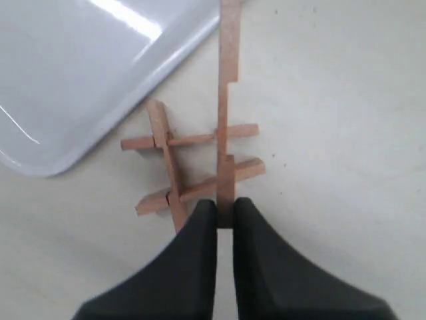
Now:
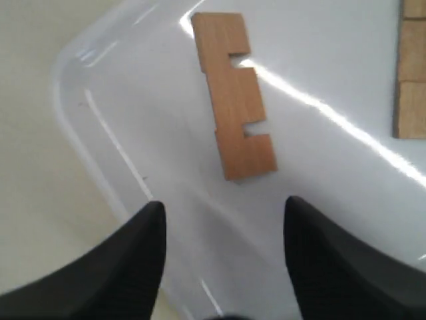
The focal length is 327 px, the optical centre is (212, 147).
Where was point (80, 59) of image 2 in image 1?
out of view
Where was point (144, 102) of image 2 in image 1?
out of view
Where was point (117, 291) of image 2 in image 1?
on the gripper
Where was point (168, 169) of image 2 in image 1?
out of view
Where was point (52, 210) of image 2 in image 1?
out of view
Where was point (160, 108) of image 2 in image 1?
out of view
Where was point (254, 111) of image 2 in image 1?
out of view
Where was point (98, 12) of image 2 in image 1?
out of view
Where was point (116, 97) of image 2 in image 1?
out of view
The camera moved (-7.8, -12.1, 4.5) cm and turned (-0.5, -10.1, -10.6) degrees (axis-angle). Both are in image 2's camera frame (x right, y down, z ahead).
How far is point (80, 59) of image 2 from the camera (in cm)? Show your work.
In image 1: out of view, so can't triangulate
Estimated depth ~ 17.9 cm
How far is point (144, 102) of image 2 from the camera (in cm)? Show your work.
In image 1: out of view, so can't triangulate
Estimated depth ~ 17.7 cm
